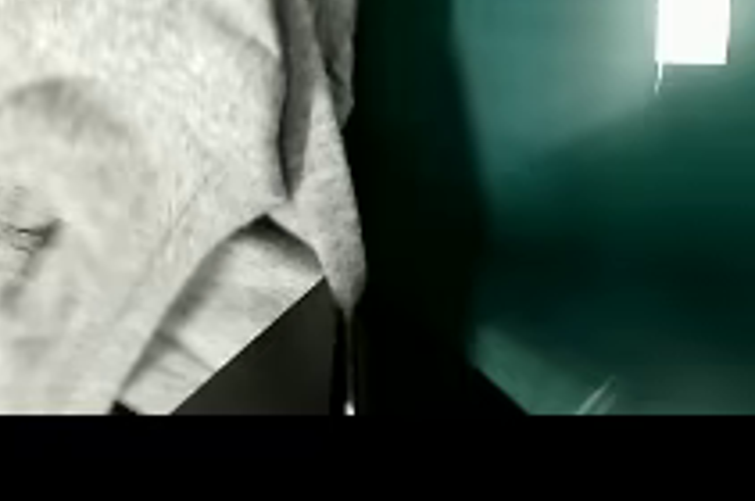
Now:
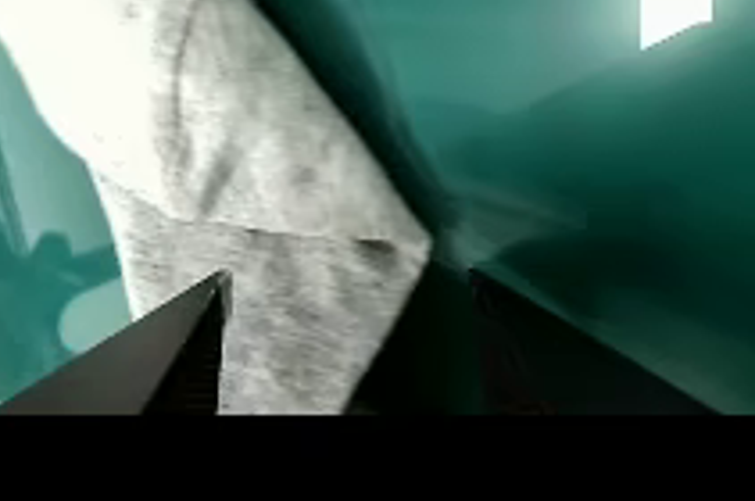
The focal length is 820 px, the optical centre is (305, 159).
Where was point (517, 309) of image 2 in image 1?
on the gripper
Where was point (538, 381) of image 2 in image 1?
on the gripper
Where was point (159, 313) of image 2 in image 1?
on the gripper
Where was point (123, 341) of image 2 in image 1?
on the gripper
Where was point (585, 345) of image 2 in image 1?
on the gripper
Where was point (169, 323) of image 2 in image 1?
on the gripper
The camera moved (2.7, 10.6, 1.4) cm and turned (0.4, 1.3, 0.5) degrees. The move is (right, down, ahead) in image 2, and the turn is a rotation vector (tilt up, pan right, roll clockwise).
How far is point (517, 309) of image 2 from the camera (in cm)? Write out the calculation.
Match in image 1: it moves with the camera, so can't triangulate
Estimated depth ≈ 14.2 cm
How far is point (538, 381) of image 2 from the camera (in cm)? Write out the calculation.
Match in image 1: it moves with the camera, so can't triangulate
Estimated depth ≈ 12.2 cm
